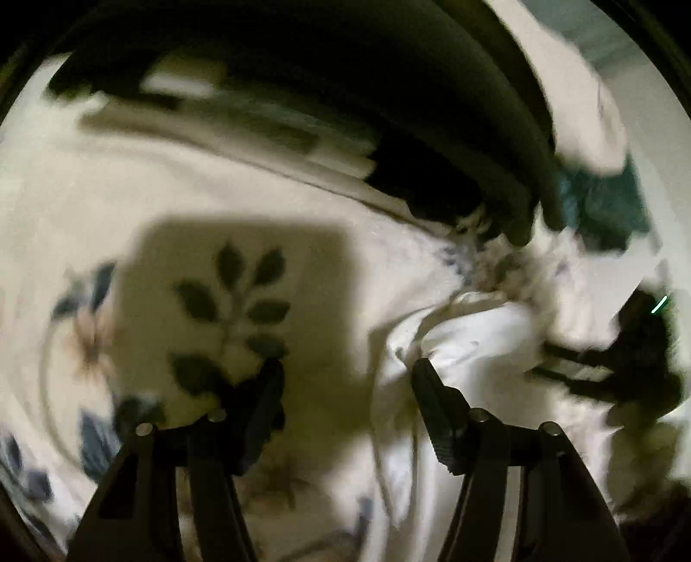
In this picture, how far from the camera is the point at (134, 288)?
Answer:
9.1 cm
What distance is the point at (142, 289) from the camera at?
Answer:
9.3 cm
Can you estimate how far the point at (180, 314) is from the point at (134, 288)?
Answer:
2.6 cm
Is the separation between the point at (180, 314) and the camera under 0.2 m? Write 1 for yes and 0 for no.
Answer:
1
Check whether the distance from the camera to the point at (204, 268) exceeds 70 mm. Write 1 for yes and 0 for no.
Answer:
1
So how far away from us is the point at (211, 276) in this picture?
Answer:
11.1 cm
